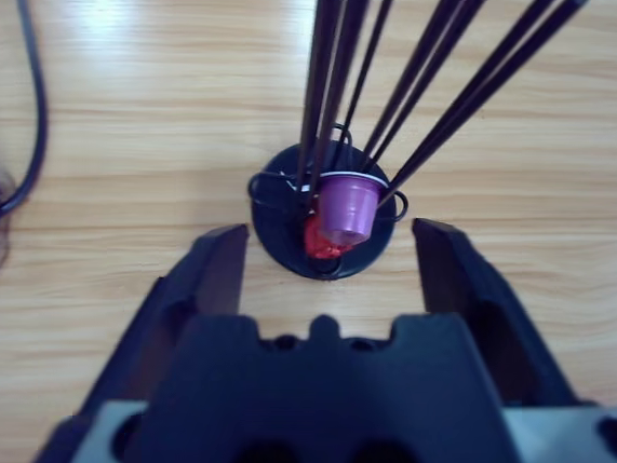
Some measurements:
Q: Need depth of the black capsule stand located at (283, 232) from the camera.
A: Approximately 23.9 cm.
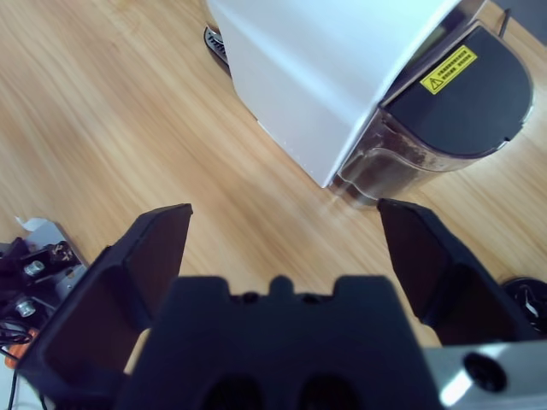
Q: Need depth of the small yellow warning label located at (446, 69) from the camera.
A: Approximately 16.3 cm.
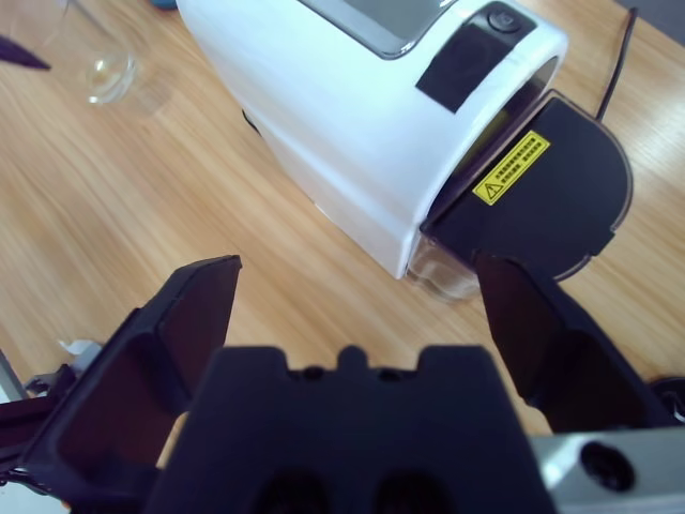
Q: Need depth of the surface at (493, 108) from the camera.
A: Approximately 11.6 cm.
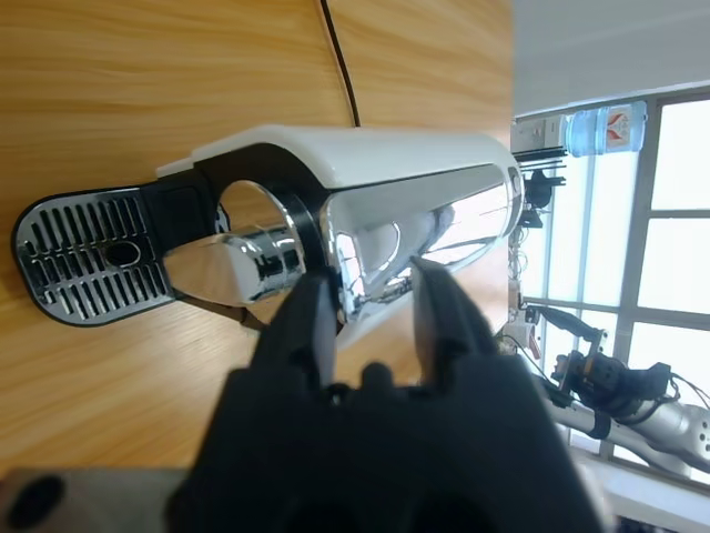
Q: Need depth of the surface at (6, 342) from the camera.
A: Approximately 19.6 cm.
